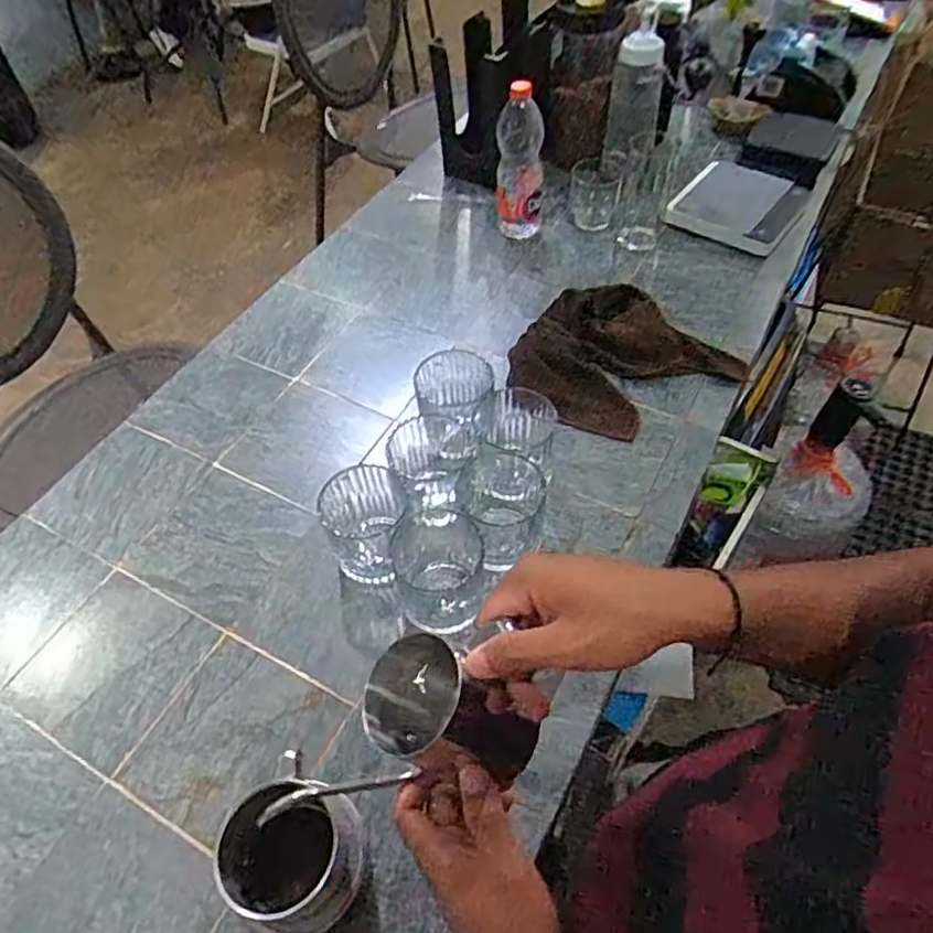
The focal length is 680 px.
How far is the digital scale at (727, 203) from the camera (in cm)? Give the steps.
Edges: (682, 188), (790, 226)
True span ≈ 17.2 cm
Span in the image = √((790 − 682)² + (226 − 188)²) = 114 px
Distance = focal length × true span / span in the image = 680 × 17.2 / 114 = 102.6 cm
